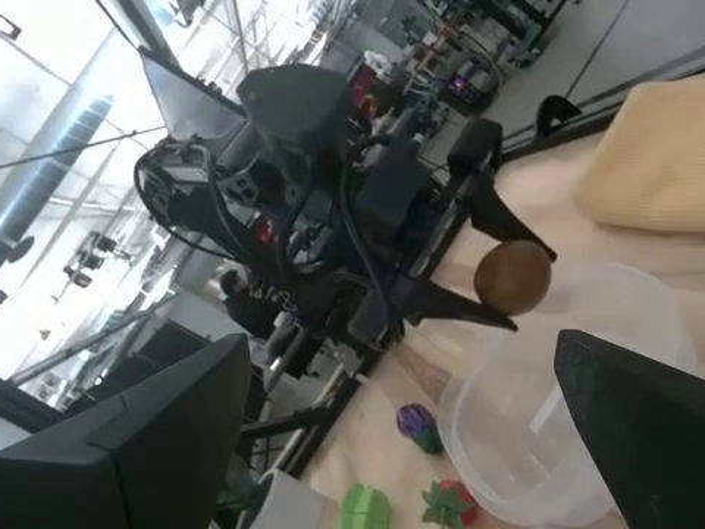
Prompt: how far past the point at (265, 190) is the point at (191, 109), depth-wise
Response: 29.5 inches

Prompt: closer to camera: the point at (160, 409) or the point at (679, 27)?
Response: the point at (160, 409)

Prompt: Find the distance between the point at (11, 106) and the camera.
Response: 135.2 inches

Prompt: Is the point at (376, 448) at less than 50 inches from the camera? Return a boolean.
Response: true

Prompt: Tell me how far into the scene the point at (156, 313) sits, measured from the camera.
Response: 175.9 inches

